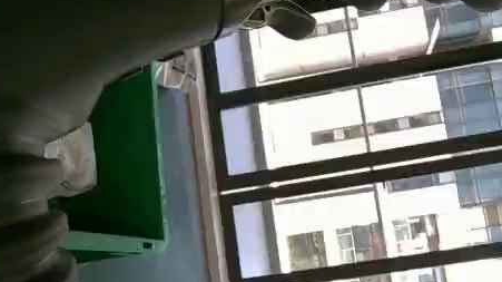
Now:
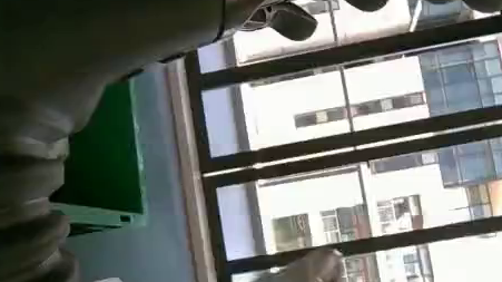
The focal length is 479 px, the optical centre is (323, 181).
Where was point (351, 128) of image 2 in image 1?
[367, 147]
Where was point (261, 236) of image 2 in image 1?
[276, 255]
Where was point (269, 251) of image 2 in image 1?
[284, 269]
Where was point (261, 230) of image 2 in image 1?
[276, 248]
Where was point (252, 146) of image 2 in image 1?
[269, 164]
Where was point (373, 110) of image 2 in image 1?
[390, 129]
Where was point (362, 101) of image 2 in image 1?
[379, 120]
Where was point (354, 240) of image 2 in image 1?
[369, 259]
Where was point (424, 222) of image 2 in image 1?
[440, 242]
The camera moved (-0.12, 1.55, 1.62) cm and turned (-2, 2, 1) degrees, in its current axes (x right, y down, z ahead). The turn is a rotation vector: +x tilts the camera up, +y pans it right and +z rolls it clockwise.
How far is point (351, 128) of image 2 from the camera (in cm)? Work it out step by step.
In image 1: (367, 147)
Lens distortion: small
With the camera's turn undone = (367, 147) rotated by (2, -2, -1) degrees = (350, 130)
Parallax in y = 130 - 128 = 2 px, too small to triangulate
Depth ≈ 306.0 cm
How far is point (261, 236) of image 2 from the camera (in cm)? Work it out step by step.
In image 1: (276, 255)
Lens distortion: small
With the camera's turn undone = (276, 255) rotated by (2, -2, -1) degrees = (260, 239)
Parallax in y = 239 - 236 = 3 px, too small to triangulate
Depth ≈ 308.1 cm
